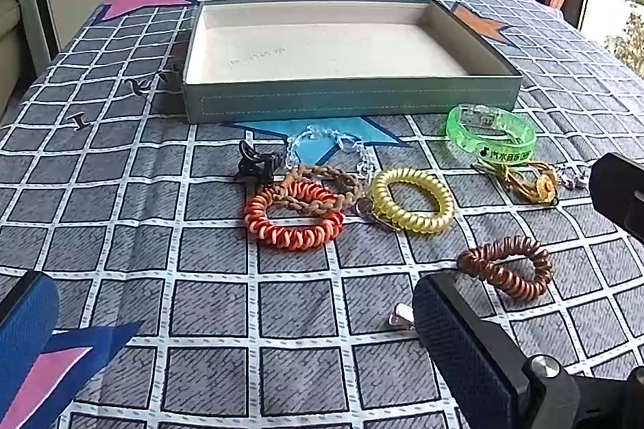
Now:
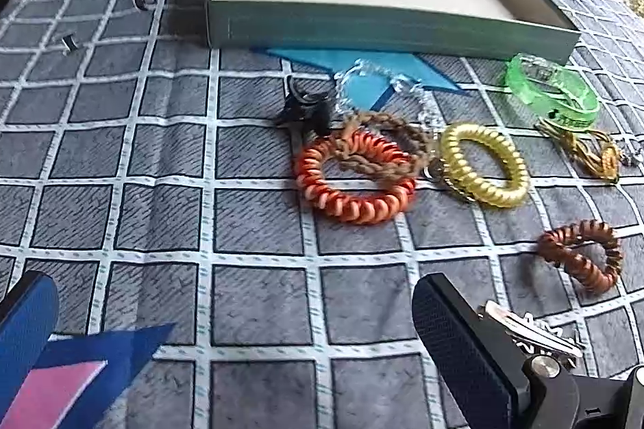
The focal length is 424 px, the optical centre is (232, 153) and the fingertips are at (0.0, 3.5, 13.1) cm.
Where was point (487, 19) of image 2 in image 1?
[433, 78]
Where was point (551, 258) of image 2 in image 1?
[474, 273]
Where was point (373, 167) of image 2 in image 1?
[301, 205]
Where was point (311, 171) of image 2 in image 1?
[256, 211]
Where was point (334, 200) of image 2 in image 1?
[270, 232]
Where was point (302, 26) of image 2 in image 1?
[264, 101]
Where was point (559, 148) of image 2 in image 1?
[495, 181]
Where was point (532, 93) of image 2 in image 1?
[467, 137]
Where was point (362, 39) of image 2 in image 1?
[317, 108]
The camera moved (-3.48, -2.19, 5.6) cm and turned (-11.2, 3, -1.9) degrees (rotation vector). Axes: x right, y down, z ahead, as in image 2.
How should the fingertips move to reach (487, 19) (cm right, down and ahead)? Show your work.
Match in image 1: (433, 78)
Lens distortion: too large to triangulate
Depth by eye ≈ 23.5 cm
Right of the camera ≈ 17.0 cm
Down from the camera ≈ -8.9 cm
Offset = (right, down, depth) - fingertips = (17.0, -8.9, 23.5) - (0.0, 3.5, 13.1) = (17.0, -12.4, 10.4) cm
If I closed now, would that point be between the fingertips? no
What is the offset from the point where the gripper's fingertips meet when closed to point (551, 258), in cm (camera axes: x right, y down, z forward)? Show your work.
Match in image 1: (474, 273)
Lens distortion: too large to triangulate
Depth by eye ≈ 14.7 cm
Right of the camera ≈ 14.4 cm
Down from the camera ≈ 4.7 cm
Offset = (right, down, depth) - fingertips = (14.4, 4.7, 14.7) - (0.0, 3.5, 13.1) = (14.4, 1.2, 1.6) cm
If I closed now, would that point be between the fingertips? no
